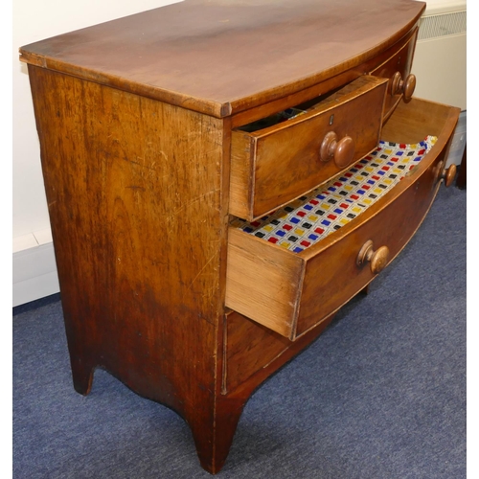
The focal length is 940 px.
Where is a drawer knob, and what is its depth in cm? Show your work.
Pixel: (337, 149)
Edges: (322, 143), (353, 156)
Size in pixels = √((353 - 322)² + (156 - 143)²) = 34 px
Real size ≈ 6.0 cm
Distance from the camera = focal length · real size / size in pixels = 940 · 6.0 / 34 = 165.9 cm
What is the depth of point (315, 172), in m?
1.684
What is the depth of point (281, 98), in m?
1.588
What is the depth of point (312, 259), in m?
1.593
